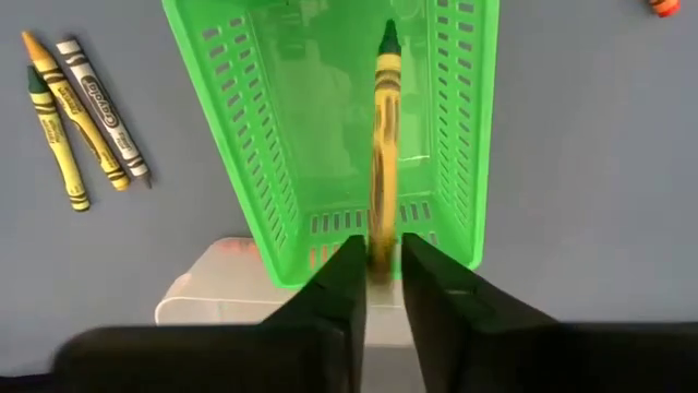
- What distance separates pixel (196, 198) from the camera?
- Roughly 0.231 m.
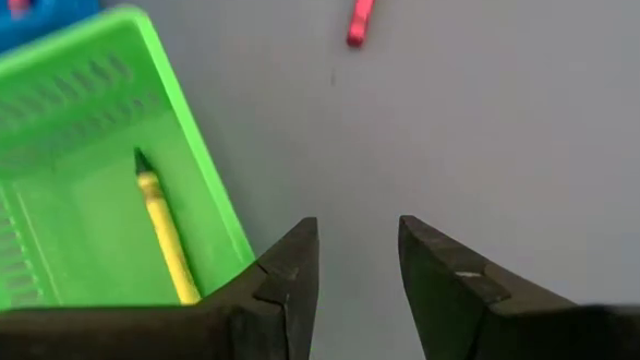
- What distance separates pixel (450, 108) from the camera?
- Roughly 0.174 m.
